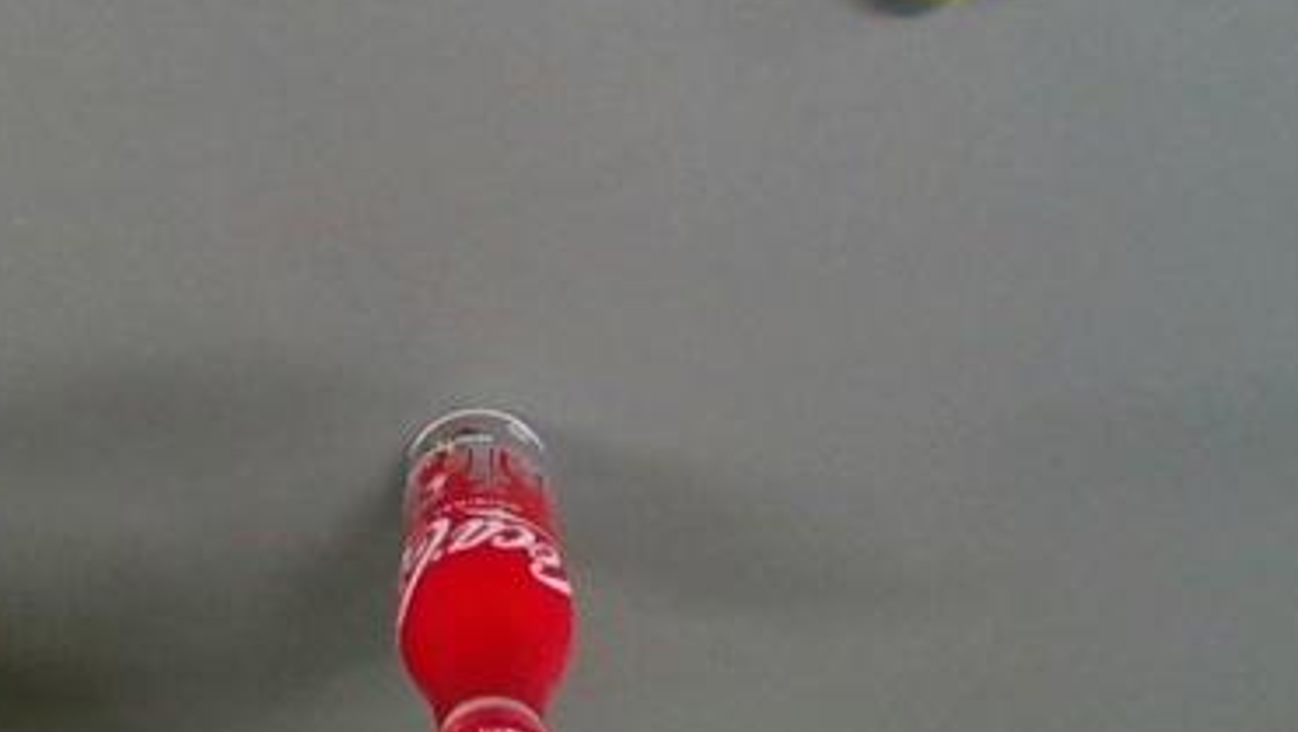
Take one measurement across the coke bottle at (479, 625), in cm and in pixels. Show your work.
Real span: about 4.7 cm
Edge pixels: (397, 625), (572, 625)
Span in pixels = 572 - 397 = 175 px
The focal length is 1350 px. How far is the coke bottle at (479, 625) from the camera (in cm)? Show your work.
Distance from the camera = focal length * real span / span in pixels = 1350 * 4.7 / 175 = 36.3 cm
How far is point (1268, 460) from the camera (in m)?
0.502
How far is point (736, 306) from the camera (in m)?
0.472
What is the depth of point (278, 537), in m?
0.490
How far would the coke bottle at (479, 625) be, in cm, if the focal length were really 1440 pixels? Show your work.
Distance from the camera = focal length * real span / span in pixels = 1440 * 4.7 / 175 = 38.7 cm
